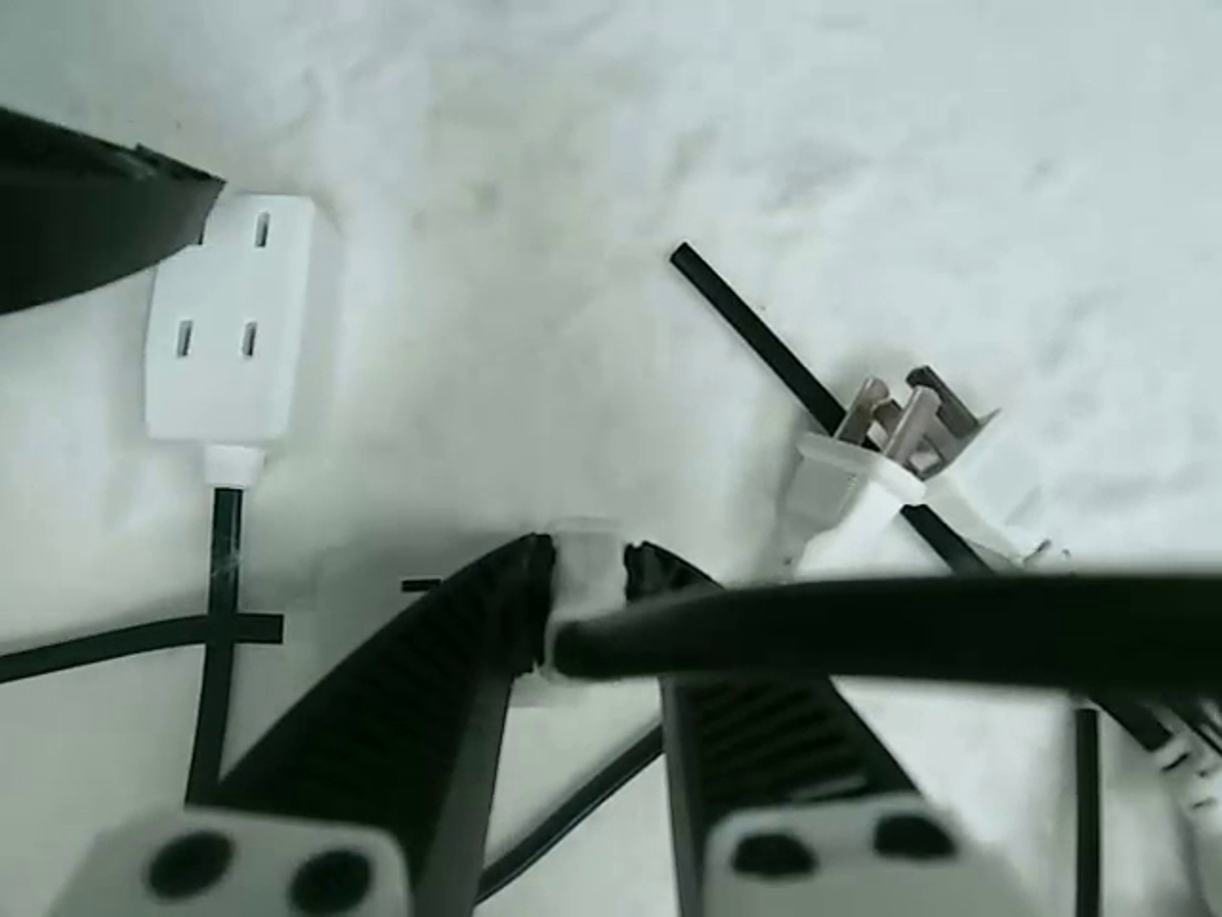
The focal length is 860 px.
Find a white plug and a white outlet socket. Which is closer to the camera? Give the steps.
White plug: pixel (583, 568), depth: about 13.0 cm
White outlet socket: pixel (228, 318), depth: about 16.1 cm
Compare the depths: 13.0 < 16.1
Closer to the camera: white plug
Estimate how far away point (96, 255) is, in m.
0.116
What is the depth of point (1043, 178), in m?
0.185
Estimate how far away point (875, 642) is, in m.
0.062
